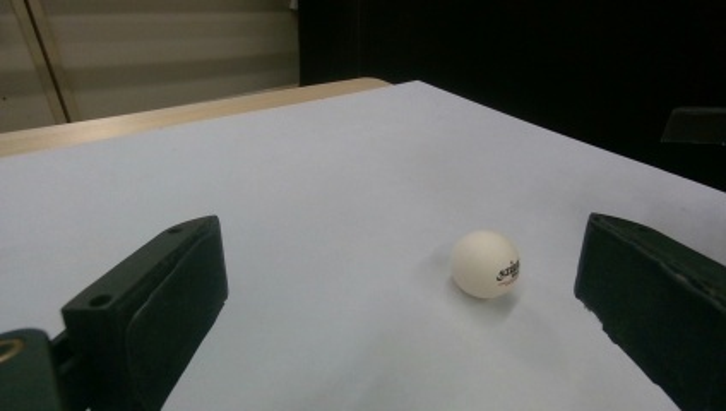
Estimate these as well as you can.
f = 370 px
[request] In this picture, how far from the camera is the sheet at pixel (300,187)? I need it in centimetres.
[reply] ~30.3 centimetres
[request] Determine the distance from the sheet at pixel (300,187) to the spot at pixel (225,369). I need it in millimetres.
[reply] ~160 millimetres
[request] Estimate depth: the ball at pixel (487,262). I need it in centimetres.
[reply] ~20.4 centimetres
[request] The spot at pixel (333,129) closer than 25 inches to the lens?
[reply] yes
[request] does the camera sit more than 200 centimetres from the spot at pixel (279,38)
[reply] no
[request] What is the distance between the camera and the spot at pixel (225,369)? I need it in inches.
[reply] ~6.7 inches
